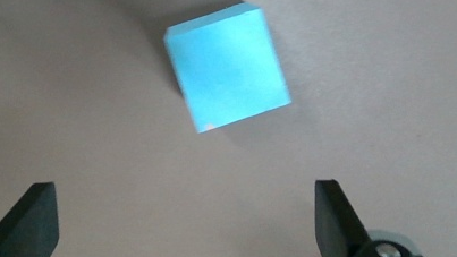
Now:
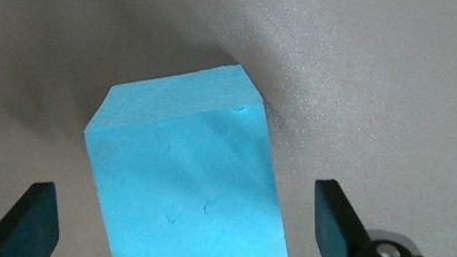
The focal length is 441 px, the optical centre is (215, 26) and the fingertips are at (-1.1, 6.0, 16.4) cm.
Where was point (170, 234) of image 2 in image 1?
[220, 92]
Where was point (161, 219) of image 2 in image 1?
[214, 84]
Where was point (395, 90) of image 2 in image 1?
[347, 4]
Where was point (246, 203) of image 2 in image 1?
[260, 69]
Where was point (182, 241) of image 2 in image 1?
[227, 95]
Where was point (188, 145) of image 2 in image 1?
[224, 41]
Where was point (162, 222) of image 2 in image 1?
[214, 86]
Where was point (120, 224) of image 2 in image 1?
[192, 90]
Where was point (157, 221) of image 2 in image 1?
[211, 86]
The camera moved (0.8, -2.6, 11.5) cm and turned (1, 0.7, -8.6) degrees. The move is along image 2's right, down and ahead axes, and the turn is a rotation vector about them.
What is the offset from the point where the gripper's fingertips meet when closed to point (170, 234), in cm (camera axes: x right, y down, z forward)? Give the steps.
Match in image 1: (220, 92)
Lens distortion: small
Without the rotation = (220, 92) rotated by (-1, -0.7, 8.6) degrees = (204, 99)
Disparity in y = 99 - 234 = -135 px
Pixels from centre = 99 - 26 = 73 px
Depth = (focal length · move down - pixels from centre · move ahead) / disparity = (441 · (-2.6) - 73 · 11.5) / (-135) = (-1146.6 - 839.5) / (-135) = -1986.1 / (-135) = 14.7 cm
Right of the camera = (x - centre x) · depth / focal length = (170 - 215) · 14.7 / 441 = -1.5 cm
Down from the camera = (y - centre y) · depth / focal length = (234 - 26) · 14.7 / 441 = 6.9 cm
From the fingertips = (right, down, depth) - fingertips = (-1.5, 6.9, 14.7) - (-1.1, 6.0, 16.4) = (-0.4, 0.9, -1.7) cm
Between the fingers? yes
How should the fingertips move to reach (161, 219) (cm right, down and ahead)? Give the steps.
Match in image 1: (214, 84)
Lens distortion: small
Without the rotation = (214, 84) rotated by (-1, -0.7, 8.6) degrees = (199, 91)
Disparity in y = 91 - 219 = -128 px
Pixels from centre = 91 - 26 = 65 px
Depth = (focal length · move down - pixels from centre · move ahead) / disparity = (441 · (-2.6) - 65 · 11.5) / (-128) = (-1146.6 - 747.5) / (-128) = -1894.1 / (-128) = 14.8 cm
Right of the camera = (x - centre x) · depth / focal length = (161 - 215) · 14.8 / 441 = -1.8 cm
Down from the camera = (y - centre y) · depth / focal length = (219 - 26) · 14.8 / 441 = 6.5 cm
From the fingertips = (right, down, depth) - fingertips = (-1.8, 6.5, 14.8) - (-1.1, 6.0, 16.4) = (-0.7, 0.5, -1.6) cm
Between the fingers? yes
